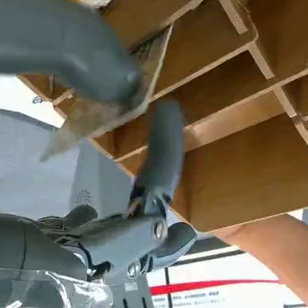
Comparing the spot at pixel (185, 6) with the spot at pixel (227, 206), the nearer to the camera is the spot at pixel (185, 6).
The distance from the camera to the spot at pixel (160, 32) is 5.4 inches.
In camera coordinates, the spot at pixel (2, 187) has a depth of 99.0 inches.
The scene depth at the spot at pixel (209, 23) is 5.9 inches.
From the lens, the spot at pixel (184, 298) is about 218.6 inches away.
